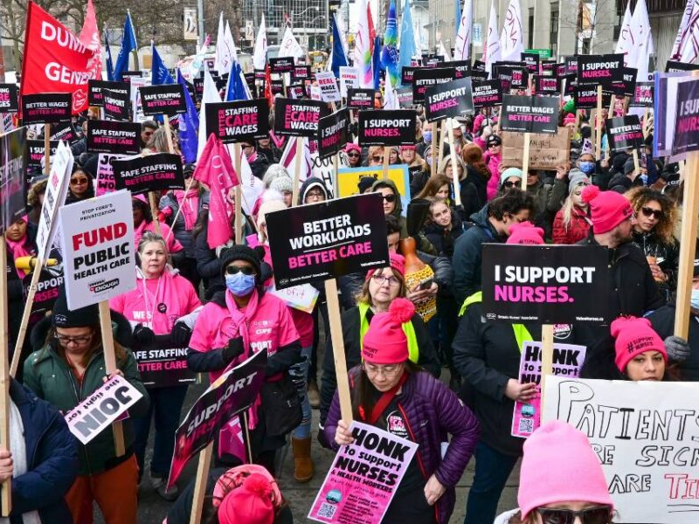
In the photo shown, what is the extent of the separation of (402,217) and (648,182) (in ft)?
15.9

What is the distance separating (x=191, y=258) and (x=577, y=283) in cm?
502

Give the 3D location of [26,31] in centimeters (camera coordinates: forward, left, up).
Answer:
(1058, 377, 270)

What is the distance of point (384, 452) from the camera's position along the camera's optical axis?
417 cm

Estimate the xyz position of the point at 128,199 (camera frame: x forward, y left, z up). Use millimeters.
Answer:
(4770, 1171, 331)

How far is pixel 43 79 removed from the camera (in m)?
10.9

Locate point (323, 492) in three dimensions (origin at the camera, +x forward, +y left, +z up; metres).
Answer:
(4.23, 0.12, -1.09)

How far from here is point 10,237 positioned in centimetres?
703

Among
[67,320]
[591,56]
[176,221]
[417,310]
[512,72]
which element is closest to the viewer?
[67,320]

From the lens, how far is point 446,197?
28.1 feet

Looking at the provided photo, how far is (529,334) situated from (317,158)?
646 centimetres

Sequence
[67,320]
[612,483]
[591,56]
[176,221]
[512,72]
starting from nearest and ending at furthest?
1. [612,483]
2. [67,320]
3. [176,221]
4. [591,56]
5. [512,72]

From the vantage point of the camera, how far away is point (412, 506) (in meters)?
4.22

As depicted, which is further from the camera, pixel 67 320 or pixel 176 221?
pixel 176 221

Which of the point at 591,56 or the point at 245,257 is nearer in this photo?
the point at 245,257

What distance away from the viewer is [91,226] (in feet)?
14.9

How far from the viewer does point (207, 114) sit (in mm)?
8608

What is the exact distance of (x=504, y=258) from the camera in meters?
4.04

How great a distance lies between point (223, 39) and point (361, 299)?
13614mm

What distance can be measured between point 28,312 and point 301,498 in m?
2.24

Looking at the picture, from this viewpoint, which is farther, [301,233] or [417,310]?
[417,310]

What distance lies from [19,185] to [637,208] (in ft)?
12.9

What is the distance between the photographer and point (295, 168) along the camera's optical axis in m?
8.68
